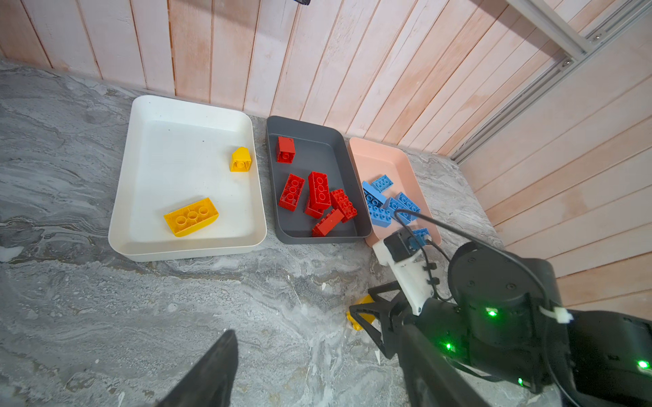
[request] Does the yellow lego @ (191, 218) have to be shifted right or left in the frame to come in line with the gripper?
[reply] right
[request] The yellow lego @ (191, 218) won't move. To reach it, does the white tray @ (184, 137) go up or down in the image?
[reply] down
[request] Looking at the picture, are the fingertips to the right or to the left of the white tray @ (184, 137)?
[reply] right
[request] Is 0.1 meters of forward travel too little to carry the fingertips to the point where they line up with the yellow lego @ (191, 218)? Reply YES or NO.
[reply] YES
